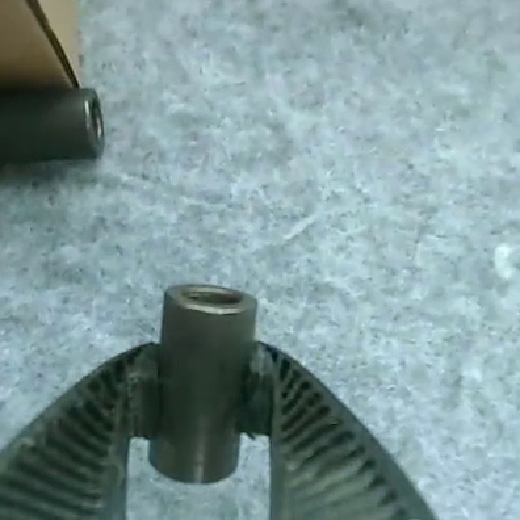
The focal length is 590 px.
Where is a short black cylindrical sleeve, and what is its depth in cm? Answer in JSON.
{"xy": [200, 385], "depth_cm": 10.9}
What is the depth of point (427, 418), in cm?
14.9
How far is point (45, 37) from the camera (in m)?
0.14
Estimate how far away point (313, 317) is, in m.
0.15
